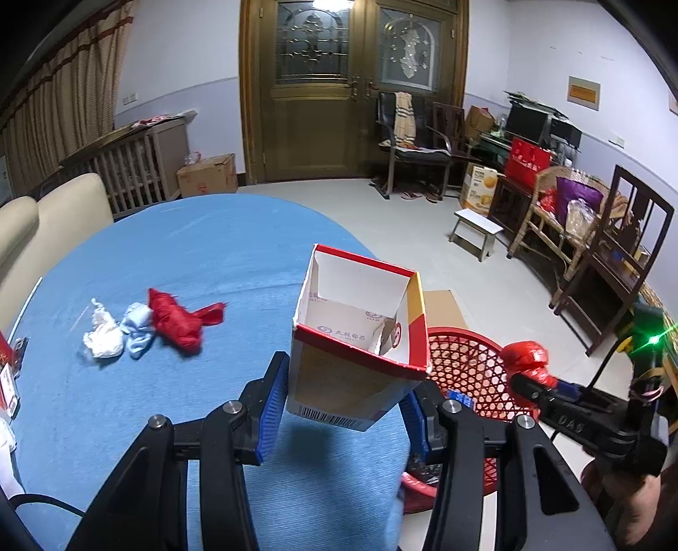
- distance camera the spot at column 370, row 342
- 12.0 cm
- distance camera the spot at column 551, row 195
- 116.9 cm
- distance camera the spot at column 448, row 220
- 191.2 cm
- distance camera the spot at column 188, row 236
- 44.4 cm
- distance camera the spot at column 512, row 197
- 162.3 cm
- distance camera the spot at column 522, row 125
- 158.4 cm
